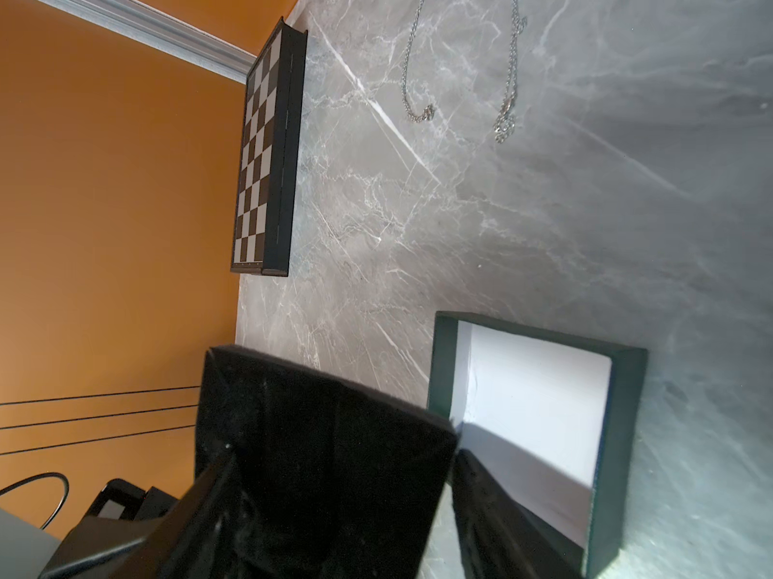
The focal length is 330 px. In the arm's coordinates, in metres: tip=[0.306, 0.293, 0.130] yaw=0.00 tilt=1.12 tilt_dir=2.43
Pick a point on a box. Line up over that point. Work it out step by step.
Box: pixel (537, 392)
Where the gripper would land: (347, 467)
Offset right in the picture ≈ -0.005 m (measured in the arm's xy plane; from this camera angle, the point appears right of the landing spot)
Offset up in the picture ≈ 0.011 m
Picture right, in the arm's axes = (cos(yaw), sin(yaw)) = (cos(0.00), sin(0.00)) = (1.000, 0.000)
Picture up, in the arm's axes = (-sin(yaw), cos(yaw)) = (0.000, 1.000)
Move = offset right · picture right + offset up · picture up = -0.005 · (1.000, 0.000) + 0.011 · (0.000, 1.000) = (-0.005, 0.011) m
Target = tip + move = (0.306, 0.293) + (-0.005, 0.011) = (0.301, 0.304) m
Distance to move = √((-0.005)² + 0.011²) = 0.012 m
Lined up before moving (within 0.02 m)? 0.012 < 0.02, so yes
